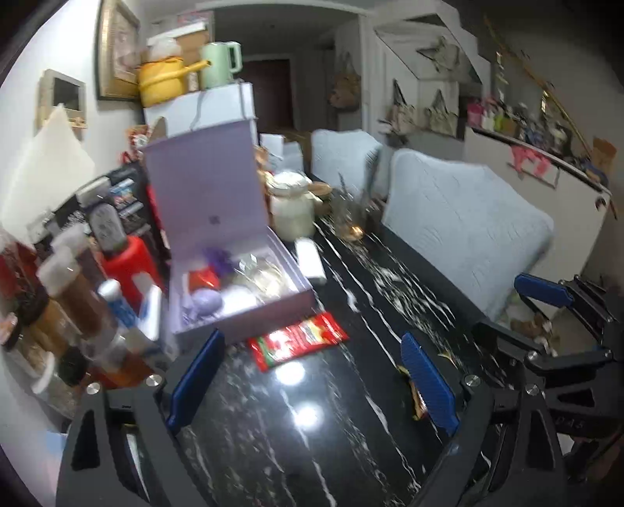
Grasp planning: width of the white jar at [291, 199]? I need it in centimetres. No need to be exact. It's about 9 cm across.
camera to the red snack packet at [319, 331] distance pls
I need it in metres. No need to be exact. It's roughly 0.34 m from the lens.
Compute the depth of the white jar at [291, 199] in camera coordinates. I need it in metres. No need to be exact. Roughly 0.48 m from the viewpoint.
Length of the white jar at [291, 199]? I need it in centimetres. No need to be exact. Looks like 15 cm.
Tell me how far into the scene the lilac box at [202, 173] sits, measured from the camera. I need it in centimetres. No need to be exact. Around 41 cm.
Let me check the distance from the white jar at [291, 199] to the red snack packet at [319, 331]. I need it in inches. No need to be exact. They're about 11 in apart.
